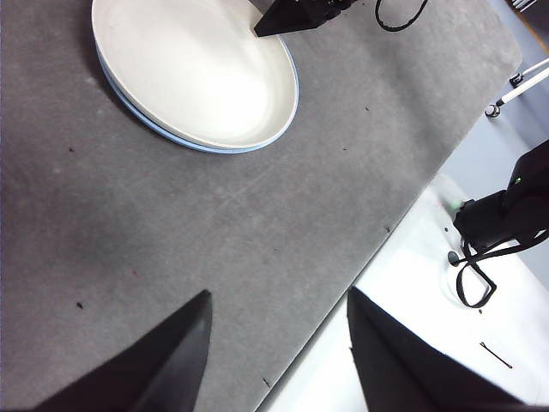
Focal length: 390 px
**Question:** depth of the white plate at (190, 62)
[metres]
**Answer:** 0.390 m

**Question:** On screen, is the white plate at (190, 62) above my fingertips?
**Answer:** yes

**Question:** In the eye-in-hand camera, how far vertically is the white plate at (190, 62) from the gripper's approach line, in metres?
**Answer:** 0.069 m up

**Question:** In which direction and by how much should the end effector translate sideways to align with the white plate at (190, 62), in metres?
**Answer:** 0.092 m left

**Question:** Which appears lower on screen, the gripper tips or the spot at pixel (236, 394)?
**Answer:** the spot at pixel (236, 394)

